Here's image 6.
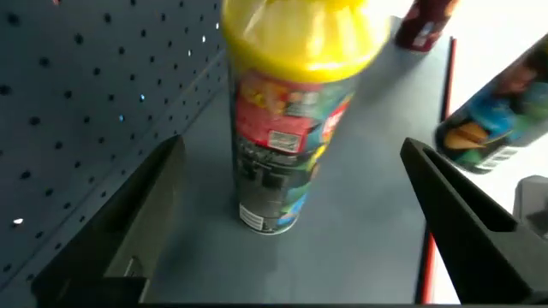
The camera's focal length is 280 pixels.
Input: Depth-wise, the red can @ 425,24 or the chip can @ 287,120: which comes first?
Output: the chip can
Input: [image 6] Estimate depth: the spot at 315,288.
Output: about 0.253 m
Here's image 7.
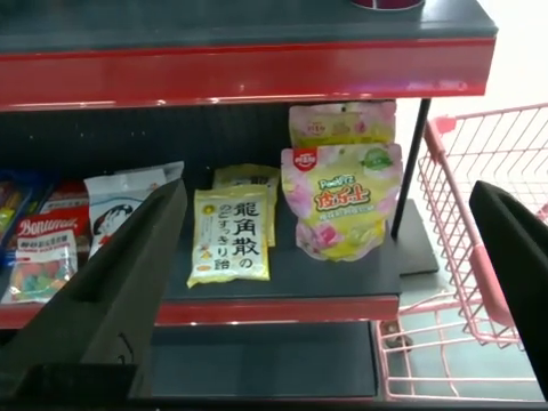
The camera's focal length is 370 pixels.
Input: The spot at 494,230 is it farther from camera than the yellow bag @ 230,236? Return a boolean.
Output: false
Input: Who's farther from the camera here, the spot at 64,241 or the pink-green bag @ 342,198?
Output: the spot at 64,241
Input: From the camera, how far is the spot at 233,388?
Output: about 0.873 m
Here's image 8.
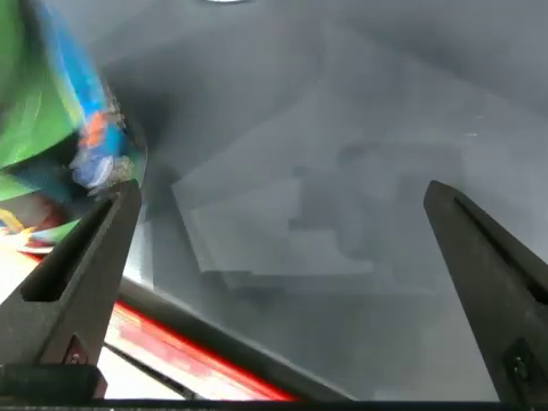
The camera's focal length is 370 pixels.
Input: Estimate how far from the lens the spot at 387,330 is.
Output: about 0.134 m
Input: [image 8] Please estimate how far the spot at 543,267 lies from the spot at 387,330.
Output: about 0.059 m
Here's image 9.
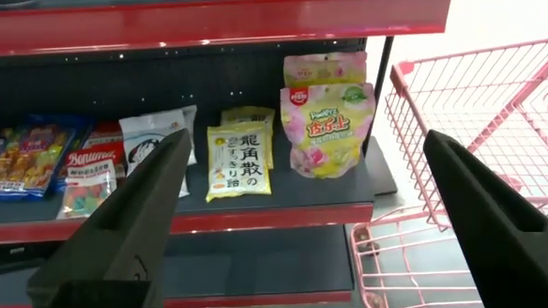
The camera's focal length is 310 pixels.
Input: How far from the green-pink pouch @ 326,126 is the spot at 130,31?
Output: about 0.359 m
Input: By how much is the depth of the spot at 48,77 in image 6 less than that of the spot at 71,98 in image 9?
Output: 0.587 m
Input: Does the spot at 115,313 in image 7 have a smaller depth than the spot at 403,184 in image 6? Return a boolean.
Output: true
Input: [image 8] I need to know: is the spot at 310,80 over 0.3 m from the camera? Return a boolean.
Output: false
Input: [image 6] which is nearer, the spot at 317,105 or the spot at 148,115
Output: the spot at 317,105
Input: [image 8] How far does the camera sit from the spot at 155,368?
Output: about 0.147 m
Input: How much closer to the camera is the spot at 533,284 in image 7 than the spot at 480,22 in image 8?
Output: 0.086 m
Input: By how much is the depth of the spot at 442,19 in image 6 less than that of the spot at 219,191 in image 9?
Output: 0.226 m
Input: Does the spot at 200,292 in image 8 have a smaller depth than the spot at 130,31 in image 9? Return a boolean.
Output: true
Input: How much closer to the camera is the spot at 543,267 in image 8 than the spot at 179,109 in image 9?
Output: 0.691 m
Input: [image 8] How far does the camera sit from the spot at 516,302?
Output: about 0.081 m
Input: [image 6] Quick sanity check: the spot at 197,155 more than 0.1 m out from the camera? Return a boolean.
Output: true
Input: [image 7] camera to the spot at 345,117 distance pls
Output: about 0.581 m
